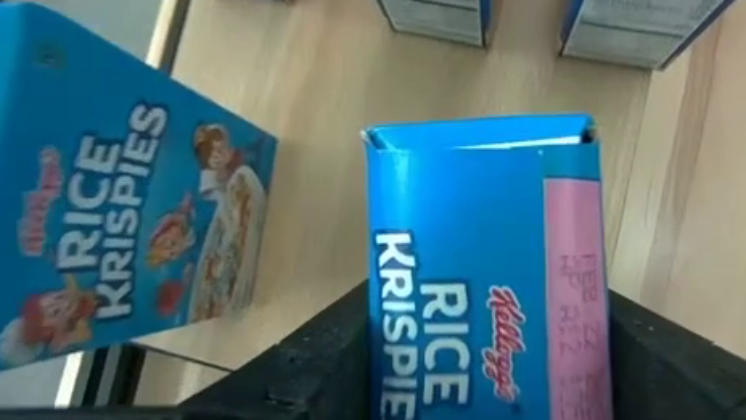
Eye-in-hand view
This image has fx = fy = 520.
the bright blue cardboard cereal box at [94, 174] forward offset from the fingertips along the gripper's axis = 0.018 meters.
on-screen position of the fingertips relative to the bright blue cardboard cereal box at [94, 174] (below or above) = Below.
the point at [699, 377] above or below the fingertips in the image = Below.
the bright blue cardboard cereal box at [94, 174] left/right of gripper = Left.
